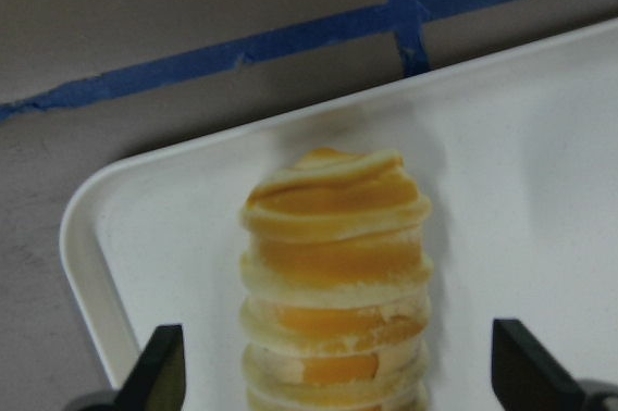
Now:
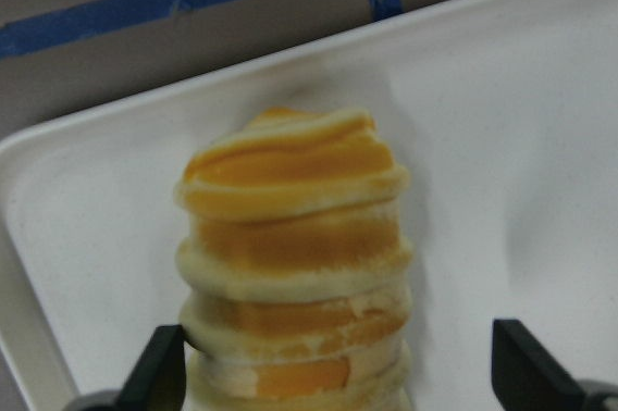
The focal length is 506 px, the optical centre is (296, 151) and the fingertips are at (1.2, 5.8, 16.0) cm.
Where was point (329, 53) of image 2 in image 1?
[366, 103]
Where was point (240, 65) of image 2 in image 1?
[293, 112]
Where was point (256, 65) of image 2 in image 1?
[306, 113]
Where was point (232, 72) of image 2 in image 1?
[286, 117]
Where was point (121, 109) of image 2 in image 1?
[194, 147]
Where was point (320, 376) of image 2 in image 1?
[354, 368]
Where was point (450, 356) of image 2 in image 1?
[463, 355]
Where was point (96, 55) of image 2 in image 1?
[173, 100]
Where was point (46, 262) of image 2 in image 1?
[127, 266]
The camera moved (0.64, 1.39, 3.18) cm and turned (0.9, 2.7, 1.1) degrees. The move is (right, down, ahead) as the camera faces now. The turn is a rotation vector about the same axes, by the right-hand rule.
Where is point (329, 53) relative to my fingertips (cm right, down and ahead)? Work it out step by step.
Match in image 1: (366, 103)
Lens distortion: small
Corrected for the turn = (366, 103) rotated by (-0.9, -2.7, -1.1) degrees = (341, 110)
Shift in y = 110 - 53 = 57 px
Pixels from centre = 110 - 151 = -41 px
Depth = (focal length × move down - pixels from centre × move ahead) / shift = (506 × 1.39 - (-41) × 3.18) / 57 = (703.34 - (-130.38)) / 57 = 833.72 / 57 = 14.6 cm
Right of the camera = (x - centre x) × depth / focal length = (329 - 296) × 14.6 / 506 = 1.0 cm
Down from the camera = (y - centre y) × depth / focal length = (53 - 151) × 14.6 / 506 = -2.8 cm
Offset = (right, down, depth) - fingertips = (1.0, -2.8, 14.6) - (1.2, 5.8, 16.0) = (-0.2, -8.6, -1.4) cm
Between the fingers? no
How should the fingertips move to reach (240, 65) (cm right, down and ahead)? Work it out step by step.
Match in image 1: (293, 112)
Lens distortion: small
Corrected for the turn = (293, 112) rotated by (-0.9, -2.7, -1.1) degrees = (268, 120)
Shift in y = 120 - 65 = 55 px
Pixels from centre = 120 - 151 = -31 px
Depth = (focal length × move down - pixels from centre × move ahead) / shift = (506 × 1.39 - (-31) × 3.18) / 55 = (703.34 - (-98.58)) / 55 = 801.92 / 55 = 14.6 cm
Right of the camera = (x - centre x) × depth / focal length = (240 - 296) × 14.6 / 506 = -1.6 cm
Down from the camera = (y - centre y) × depth / focal length = (65 - 151) × 14.6 / 506 = -2.5 cm
Offset = (right, down, depth) - fingertips = (-1.6, -2.5, 14.6) - (1.2, 5.8, 16.0) = (-2.8, -8.3, -1.4) cm
Between the fingers? no
